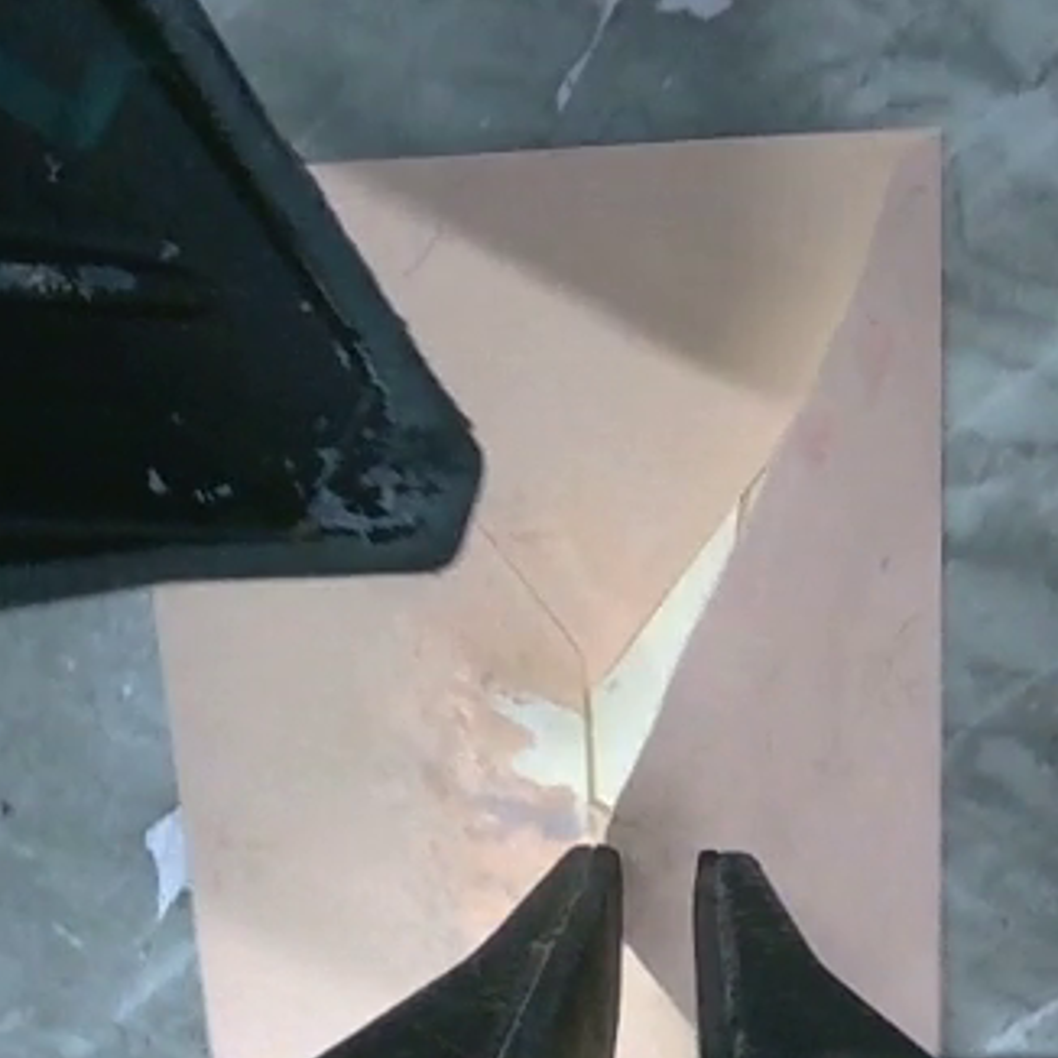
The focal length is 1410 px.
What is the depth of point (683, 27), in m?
0.18
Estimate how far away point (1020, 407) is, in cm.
18.7
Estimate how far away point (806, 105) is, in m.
0.18
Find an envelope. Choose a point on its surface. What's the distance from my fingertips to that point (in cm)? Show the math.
Where the fingertips would meet: at (659, 881), depth ≈ 14.9 cm
Envelope: at (644, 686), depth ≈ 20.0 cm
Ahead = object depth − fingertip depth = 20.0 − 14.9 = 5.1 cm
Right of the fingertips ≈ -0.4 cm
Down from the fingertips ≈ -2.1 cm
Straight-line distance = √(ahead² + right² + down²) = √(5.1² + (-0.4)² + (-2.1)²) = 5.5 cm
